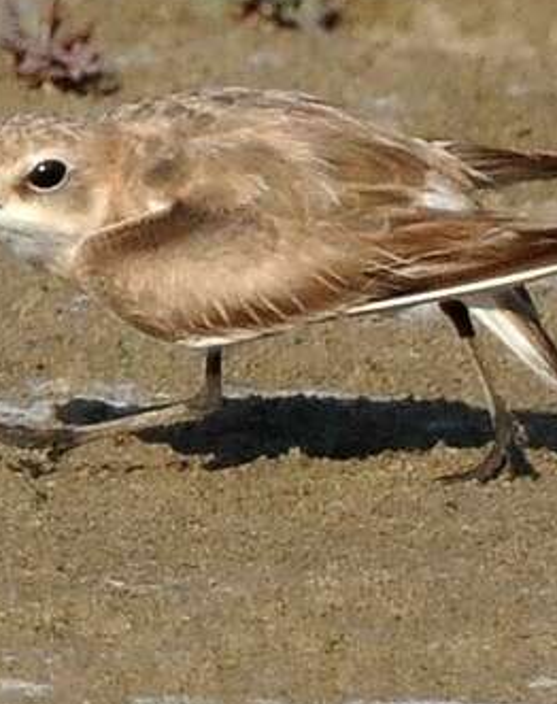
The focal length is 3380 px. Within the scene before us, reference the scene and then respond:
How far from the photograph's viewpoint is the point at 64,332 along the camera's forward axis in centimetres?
823

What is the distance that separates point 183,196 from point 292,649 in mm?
1195

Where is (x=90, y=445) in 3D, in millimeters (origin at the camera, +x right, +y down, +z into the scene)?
(-420, 209, 7559)

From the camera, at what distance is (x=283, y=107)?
7.36 metres

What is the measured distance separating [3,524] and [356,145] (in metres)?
1.11

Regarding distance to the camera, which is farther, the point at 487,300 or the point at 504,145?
the point at 504,145

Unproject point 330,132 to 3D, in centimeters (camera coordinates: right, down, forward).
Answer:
(11, -47, 724)

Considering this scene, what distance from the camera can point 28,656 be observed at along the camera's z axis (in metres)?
6.27

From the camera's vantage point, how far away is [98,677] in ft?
20.3

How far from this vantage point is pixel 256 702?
6.13 m

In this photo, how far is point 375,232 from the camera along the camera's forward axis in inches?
277

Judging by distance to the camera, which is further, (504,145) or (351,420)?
(504,145)

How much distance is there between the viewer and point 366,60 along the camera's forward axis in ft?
32.4

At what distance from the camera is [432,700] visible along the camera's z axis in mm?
6171

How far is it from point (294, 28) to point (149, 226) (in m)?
3.12

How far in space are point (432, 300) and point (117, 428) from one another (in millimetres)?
814

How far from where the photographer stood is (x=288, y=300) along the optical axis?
7025mm

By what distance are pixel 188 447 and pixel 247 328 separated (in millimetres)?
661

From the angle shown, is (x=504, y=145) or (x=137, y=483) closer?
(x=137, y=483)

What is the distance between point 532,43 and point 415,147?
285 cm

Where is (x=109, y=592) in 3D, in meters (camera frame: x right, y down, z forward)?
(-0.33, 0.47, 6.59)
